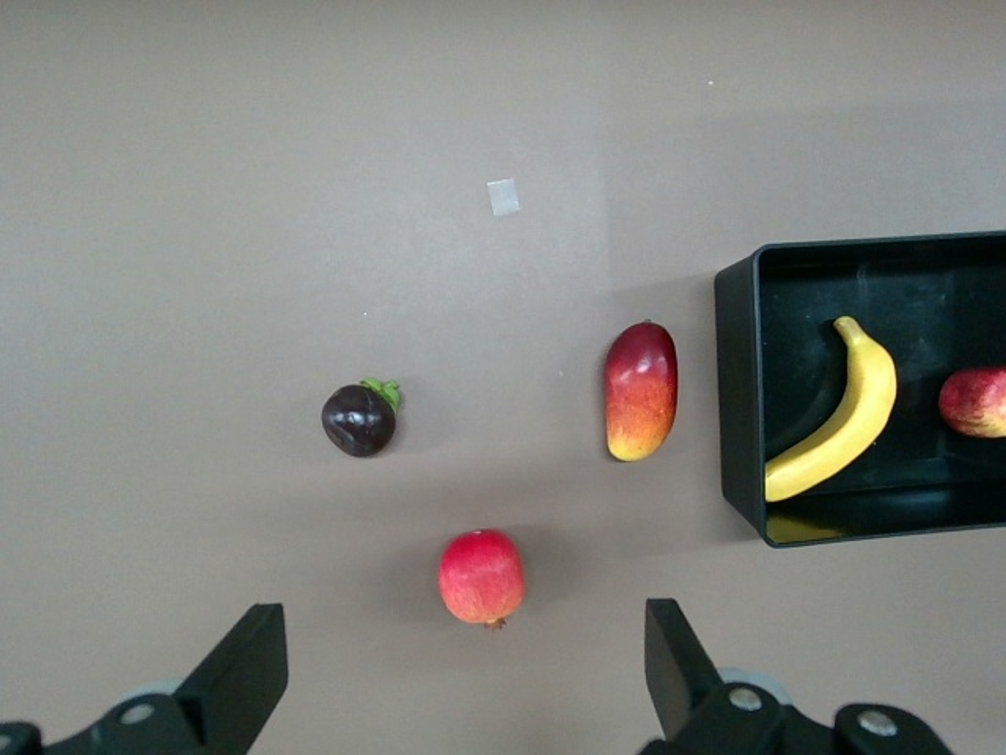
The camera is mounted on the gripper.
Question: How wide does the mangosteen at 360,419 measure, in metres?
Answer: I'd put it at 0.059 m.

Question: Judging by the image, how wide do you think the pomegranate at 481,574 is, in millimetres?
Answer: Approximately 75 mm.

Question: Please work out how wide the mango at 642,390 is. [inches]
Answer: Around 2.4 in across.

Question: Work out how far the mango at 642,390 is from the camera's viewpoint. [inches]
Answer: The depth is 20.2 in.

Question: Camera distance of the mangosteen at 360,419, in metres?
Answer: It's roughly 0.497 m from the lens.

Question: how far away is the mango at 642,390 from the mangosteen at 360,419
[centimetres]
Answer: Around 23.5 cm.

